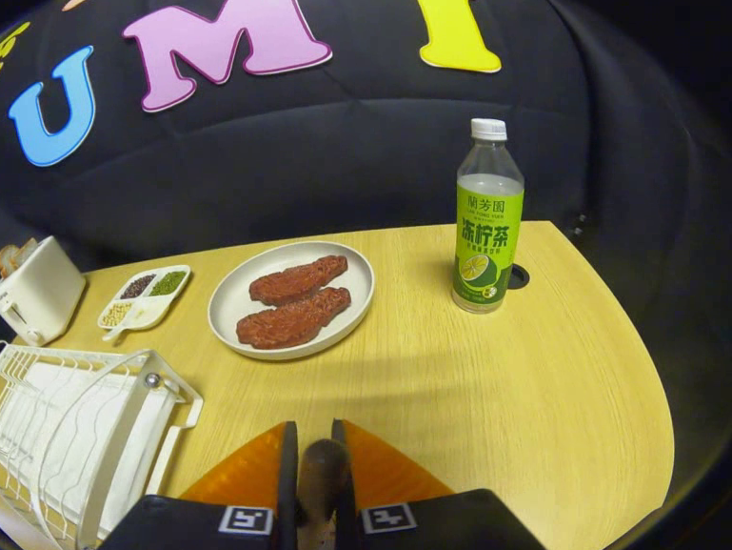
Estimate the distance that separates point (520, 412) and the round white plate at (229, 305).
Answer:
338 millimeters.
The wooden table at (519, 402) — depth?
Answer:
215 millimeters.
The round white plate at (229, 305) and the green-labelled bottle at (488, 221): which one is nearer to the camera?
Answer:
The green-labelled bottle.
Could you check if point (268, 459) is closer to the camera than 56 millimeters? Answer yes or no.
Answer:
No.
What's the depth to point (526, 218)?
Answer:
606 millimeters.
